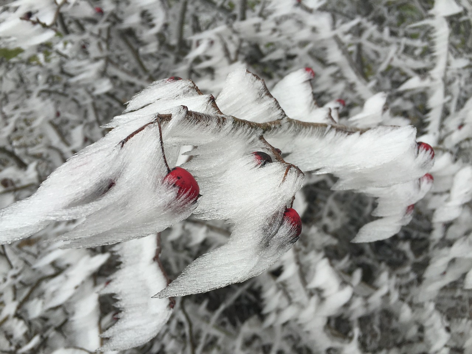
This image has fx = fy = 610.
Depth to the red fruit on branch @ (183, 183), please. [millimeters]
That's 172 mm.
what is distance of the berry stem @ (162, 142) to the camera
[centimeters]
17.2 cm from the camera.
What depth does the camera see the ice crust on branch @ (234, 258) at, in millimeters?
Roughly 187 mm.
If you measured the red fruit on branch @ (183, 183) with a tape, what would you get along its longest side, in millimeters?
Somewhere around 11 mm.
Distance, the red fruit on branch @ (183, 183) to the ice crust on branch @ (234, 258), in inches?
Estimated: 1.2 in.
